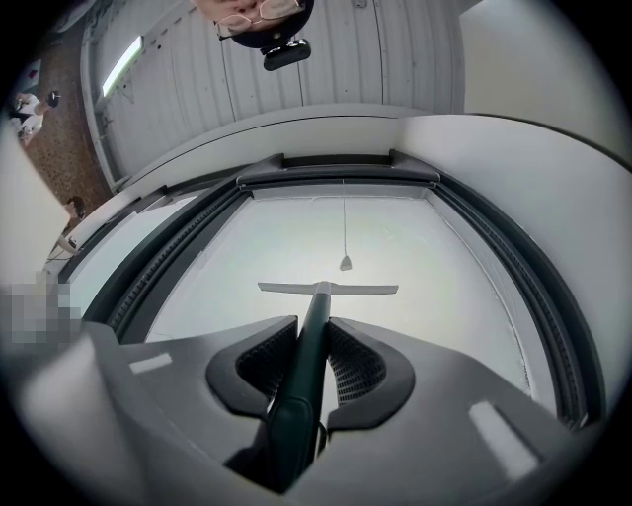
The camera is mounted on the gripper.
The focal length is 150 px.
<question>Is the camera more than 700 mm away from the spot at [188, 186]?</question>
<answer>yep</answer>
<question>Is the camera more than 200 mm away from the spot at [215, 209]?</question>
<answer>yep</answer>
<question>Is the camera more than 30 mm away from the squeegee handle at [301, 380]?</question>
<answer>yep</answer>
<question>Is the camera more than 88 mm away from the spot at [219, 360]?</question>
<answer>nope</answer>
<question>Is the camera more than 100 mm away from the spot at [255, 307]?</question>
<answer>yep</answer>
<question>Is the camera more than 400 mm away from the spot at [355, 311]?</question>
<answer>nope</answer>
